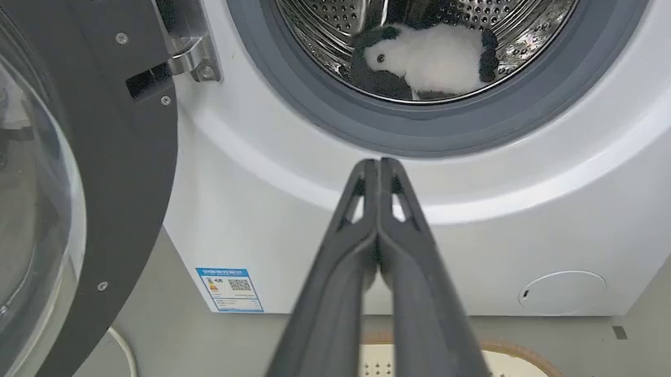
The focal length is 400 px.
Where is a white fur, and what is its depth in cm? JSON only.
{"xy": [433, 54], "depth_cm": 55.9}
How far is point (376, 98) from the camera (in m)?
0.469
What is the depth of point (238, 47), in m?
0.349
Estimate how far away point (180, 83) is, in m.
0.357
